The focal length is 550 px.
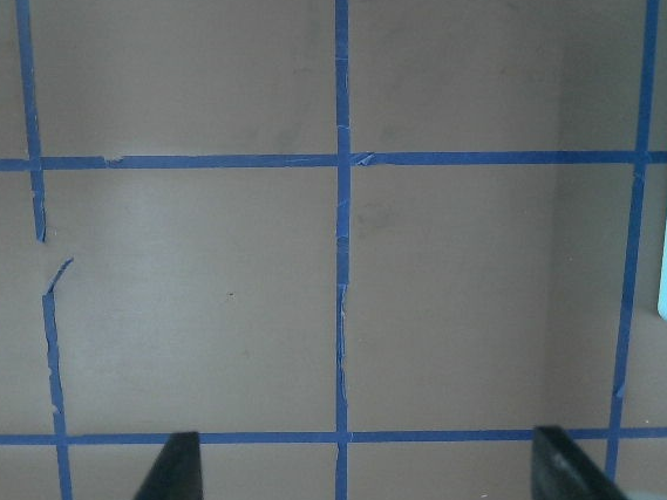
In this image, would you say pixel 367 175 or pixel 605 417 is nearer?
pixel 367 175

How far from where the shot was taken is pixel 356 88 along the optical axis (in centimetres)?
42.4

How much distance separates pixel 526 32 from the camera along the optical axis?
1.373 ft

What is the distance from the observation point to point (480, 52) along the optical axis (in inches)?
16.56

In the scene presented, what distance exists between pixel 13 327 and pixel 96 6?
0.889 feet

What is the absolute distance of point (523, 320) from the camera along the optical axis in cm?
46.3

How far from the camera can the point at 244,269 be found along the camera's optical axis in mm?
450

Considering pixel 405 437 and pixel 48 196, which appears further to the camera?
pixel 405 437

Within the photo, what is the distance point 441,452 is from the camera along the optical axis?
0.485m

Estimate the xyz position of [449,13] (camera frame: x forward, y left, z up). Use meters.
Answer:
(0.415, -0.088, 0.180)

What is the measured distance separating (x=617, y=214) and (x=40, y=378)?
50.3 centimetres

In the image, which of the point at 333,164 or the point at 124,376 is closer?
the point at 333,164

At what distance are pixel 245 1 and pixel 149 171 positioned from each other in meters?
0.151

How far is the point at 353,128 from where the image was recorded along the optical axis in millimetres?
430

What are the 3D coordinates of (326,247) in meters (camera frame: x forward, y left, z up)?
(0.448, 0.006, 0.002)

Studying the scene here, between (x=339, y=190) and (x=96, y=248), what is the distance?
205 mm

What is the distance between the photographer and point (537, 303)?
46.0cm

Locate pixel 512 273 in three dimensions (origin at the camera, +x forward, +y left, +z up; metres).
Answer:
(0.455, -0.148, -0.019)

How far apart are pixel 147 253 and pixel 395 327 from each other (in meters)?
0.216

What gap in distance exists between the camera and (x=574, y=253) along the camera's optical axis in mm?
453

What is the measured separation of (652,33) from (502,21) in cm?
11.7
